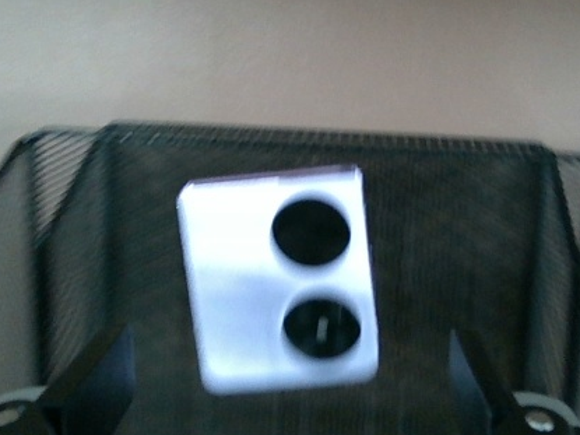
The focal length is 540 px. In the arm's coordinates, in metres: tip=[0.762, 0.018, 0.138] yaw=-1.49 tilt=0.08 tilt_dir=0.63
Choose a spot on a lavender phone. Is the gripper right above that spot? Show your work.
Lavender phone: pixel (288, 357)
Going straight down, the gripper lands at: (308, 289)
Offset right in the image: about -0.008 m
Offset up in the image: about -0.027 m
Image right, in the arm's axes = (cos(yaw), sin(yaw)) = (cos(-1.49), sin(-1.49)) = (0.081, -0.997)
Image up, in the arm's axes = (-sin(yaw), cos(yaw)) = (0.997, 0.081)
Move = offset right * image right + offset up * image up = -0.008 * (0.081, -0.997) + (-0.027) * (0.997, 0.081) = (-0.028, 0.006) m
New position = tip + move = (0.762, 0.018) + (-0.028, 0.006) = (0.734, 0.024) m
Distance to move = sqrt((-0.028)^2 + 0.006^2) = 0.029 m
Lined up (within 0.02 m)? 0.029 >= 0.02, so no
